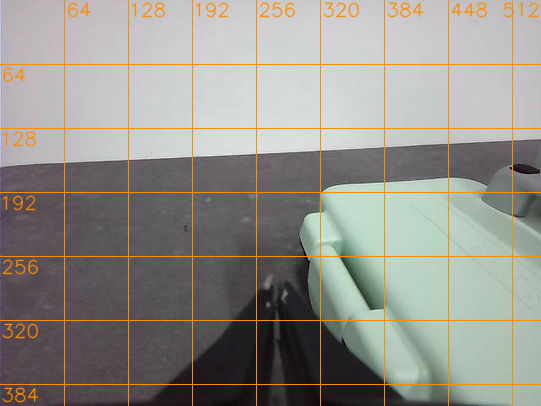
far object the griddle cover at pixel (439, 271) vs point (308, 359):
griddle cover at pixel (439, 271)
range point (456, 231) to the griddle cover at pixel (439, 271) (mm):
58
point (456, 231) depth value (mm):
284
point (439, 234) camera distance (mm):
280
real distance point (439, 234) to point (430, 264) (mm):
43
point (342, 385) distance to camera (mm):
69
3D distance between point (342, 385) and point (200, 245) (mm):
375
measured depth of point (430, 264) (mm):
247
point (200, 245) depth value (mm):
431
